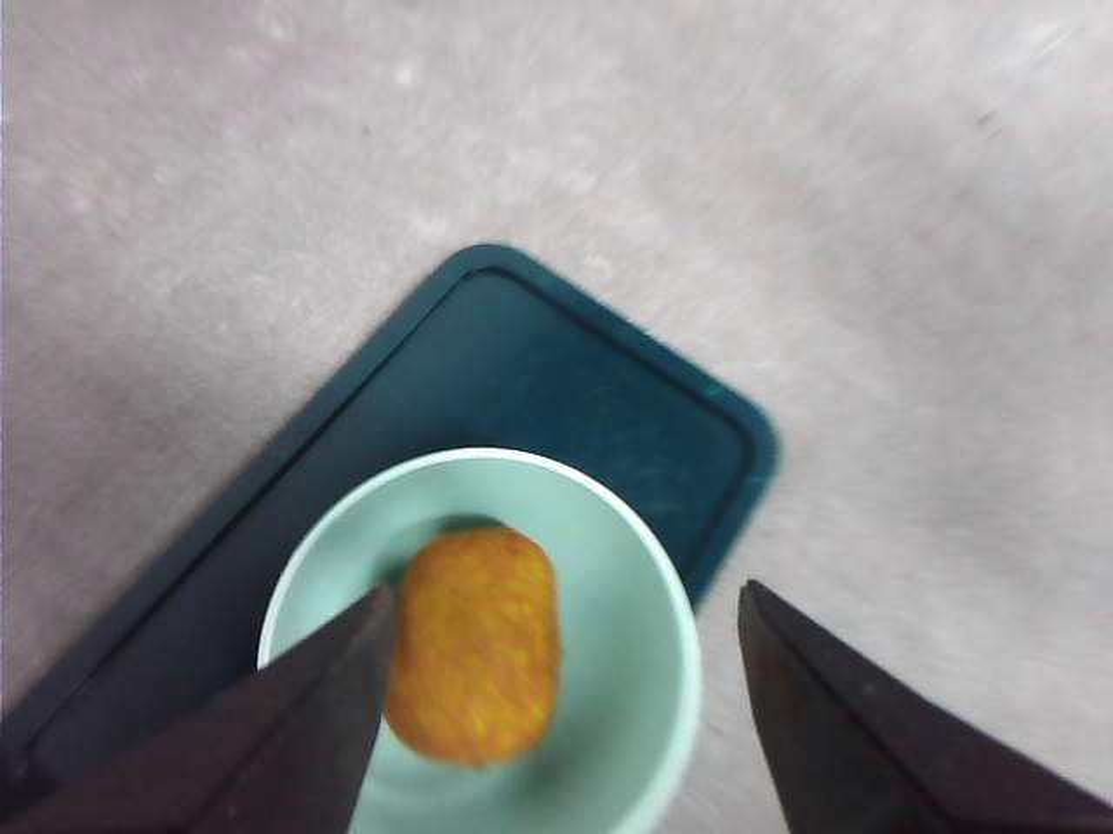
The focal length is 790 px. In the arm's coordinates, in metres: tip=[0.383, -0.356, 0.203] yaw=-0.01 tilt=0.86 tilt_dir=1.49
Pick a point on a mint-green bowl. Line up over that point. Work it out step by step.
Mint-green bowl: at (659, 575)
Going straight down, the gripper lands at: (538, 721)
Error right in the image ~ 0.036 m
Error up in the image ~ 0.040 m
Image right, in the arm's axes = (cos(yaw), sin(yaw)) = (cos(-0.01), sin(-0.01)) = (1.000, -0.010)
Image up, in the arm's axes = (-sin(yaw), cos(yaw)) = (0.010, 1.000)
Move = error right * image right + error up * image up = 0.036 * (1.000, -0.010) + 0.040 * (0.010, 1.000) = (0.036, 0.040) m
New position = tip + move = (0.383, -0.356) + (0.036, 0.040) = (0.419, -0.316) m
Distance to move = sqrt(0.036**2 + 0.040**2) = 0.054 m
Lined up already (within 0.02 m)? 0.054 >= 0.02, so no
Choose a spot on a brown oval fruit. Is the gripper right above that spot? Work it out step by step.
Brown oval fruit: at (473, 645)
Going straight down, the gripper lands at: (538, 721)
Error right in the image ~ -0.020 m
Error up in the image ~ 0.020 m
Image right, in the arm's axes = (cos(yaw), sin(yaw)) = (cos(-0.01), sin(-0.01)) = (1.000, -0.010)
Image up, in the arm's axes = (-sin(yaw), cos(yaw)) = (0.010, 1.000)
Move = error right * image right + error up * image up = -0.020 * (1.000, -0.010) + 0.020 * (0.010, 1.000) = (-0.020, 0.020) m
New position = tip + move = (0.383, -0.356) + (-0.020, 0.020) = (0.363, -0.336) m
Distance to move = sqrt((-0.020)**2 + 0.020**2) = 0.028 m
Lined up (within 0.02 m)? 0.028 >= 0.02, so no
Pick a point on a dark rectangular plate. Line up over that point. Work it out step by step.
Dark rectangular plate: at (524, 365)
Going straight down, the gripper lands at: (538, 721)
Error right in the image ~ -0.006 m
Error up in the image ~ 0.142 m
Image right, in the arm's axes = (cos(yaw), sin(yaw)) = (cos(-0.01), sin(-0.01)) = (1.000, -0.010)
Image up, in the arm's axes = (-sin(yaw), cos(yaw)) = (0.010, 1.000)
Move = error right * image right + error up * image up = -0.006 * (1.000, -0.010) + 0.142 * (0.010, 1.000) = (-0.005, 0.142) m
New position = tip + move = (0.383, -0.356) + (-0.005, 0.142) = (0.378, -0.214) m
Distance to move = sqrt((-0.005)**2 + 0.142**2) = 0.142 m
Lined up already (within 0.02 m)? 0.142 >= 0.02, so no
